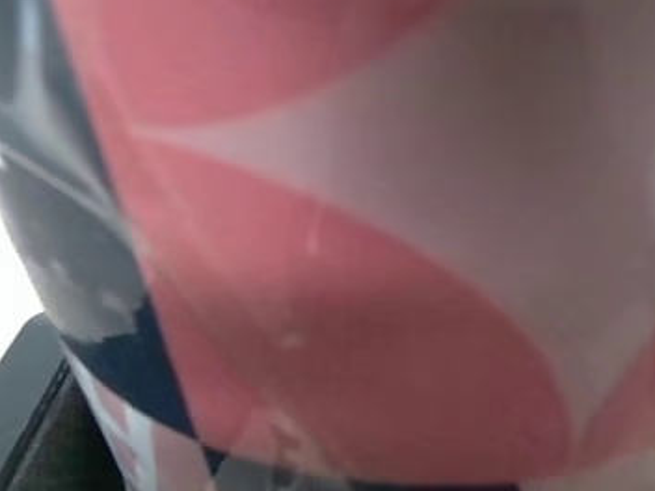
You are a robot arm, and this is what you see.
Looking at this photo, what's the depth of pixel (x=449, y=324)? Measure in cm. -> Pixel (x=449, y=324) lies at roughly 4.9 cm from the camera.
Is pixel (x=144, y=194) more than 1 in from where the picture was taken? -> yep
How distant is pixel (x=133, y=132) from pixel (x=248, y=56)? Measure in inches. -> A straight line from pixel (x=248, y=56) to pixel (x=133, y=132) would be 0.4 in long.
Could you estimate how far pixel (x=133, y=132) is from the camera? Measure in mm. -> The camera is separated from pixel (x=133, y=132) by 48 mm.
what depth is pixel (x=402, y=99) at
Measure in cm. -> Pixel (x=402, y=99) appears at a camera distance of 4.2 cm.
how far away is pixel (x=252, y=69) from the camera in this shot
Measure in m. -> Pixel (x=252, y=69) appears at a camera distance of 0.043 m.
